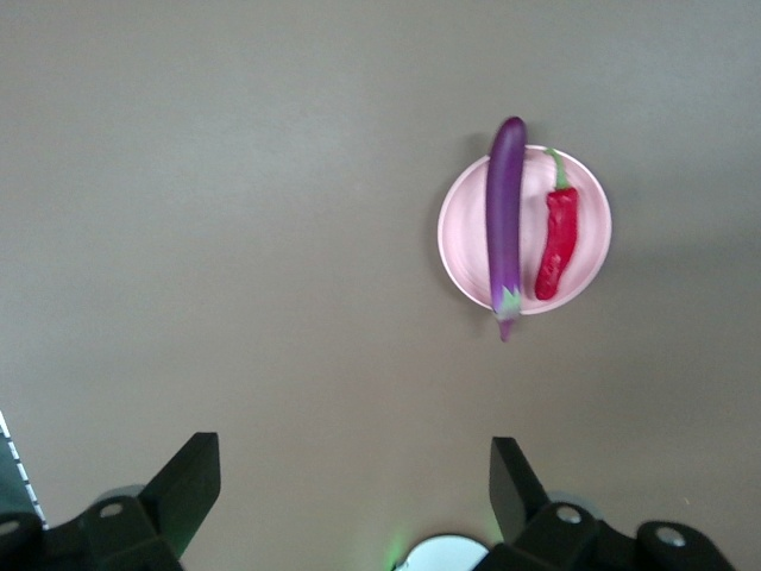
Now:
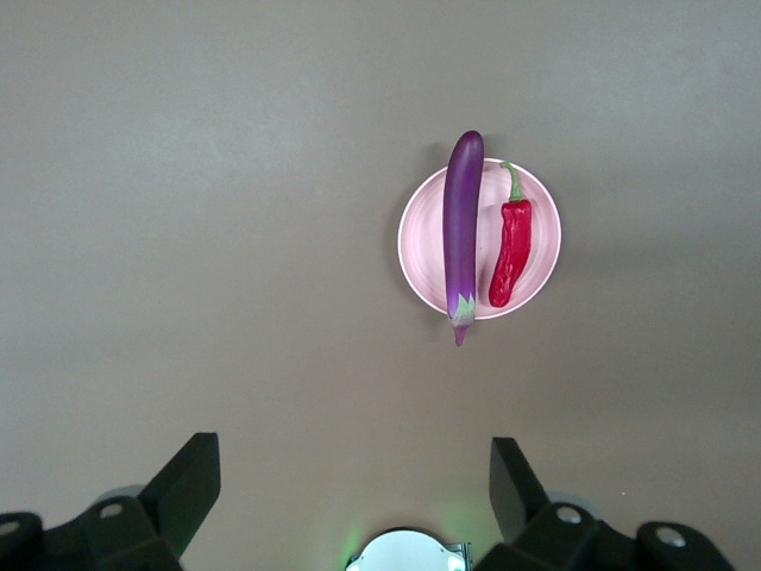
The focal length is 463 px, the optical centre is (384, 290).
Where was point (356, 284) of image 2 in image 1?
[396, 281]
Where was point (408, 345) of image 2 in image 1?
[451, 343]
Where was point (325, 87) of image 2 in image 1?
[361, 82]
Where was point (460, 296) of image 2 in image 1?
[505, 289]
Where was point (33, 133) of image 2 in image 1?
[84, 142]
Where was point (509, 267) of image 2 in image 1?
[556, 258]
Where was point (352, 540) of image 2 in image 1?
[397, 547]
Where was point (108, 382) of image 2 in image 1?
[154, 384]
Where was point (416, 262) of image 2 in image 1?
[458, 256]
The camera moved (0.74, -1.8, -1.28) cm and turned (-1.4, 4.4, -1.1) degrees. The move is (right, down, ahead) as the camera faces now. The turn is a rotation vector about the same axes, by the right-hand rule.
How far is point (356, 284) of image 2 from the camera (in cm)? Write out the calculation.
In image 1: (396, 281)
Lens distortion: small
Corrected for the turn = (396, 281) rotated by (1.4, -4.4, 1.1) degrees = (361, 270)
Parallax in y = 270 - 284 = -14 px
Pixels from centre = 270 - 290 = -20 px
Depth = (focal length * move down - pixels from centre * move ahead) / parallax = (463 * (-1.8) - (-20) * (-1.28)) / (-14) = (-833.4 - 25.6) / (-14) = -859 / (-14) = 61.4 cm
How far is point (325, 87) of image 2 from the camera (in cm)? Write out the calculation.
In image 1: (361, 82)
Lens distortion: small
Corrected for the turn = (361, 82) rotated by (1.4, -4.4, 1.1) degrees = (329, 66)
Parallax in y = 66 - 87 = -21 px
Pixels from centre = 66 - 290 = -224 px
Depth = (focal length * move down - pixels from centre * move ahead) / parallax = (463 * (-1.8) - (-224) * (-1.28)) / (-21) = (-833.4 - 286.72) / (-21) = -1120.12 / (-21) = 53.3 cm
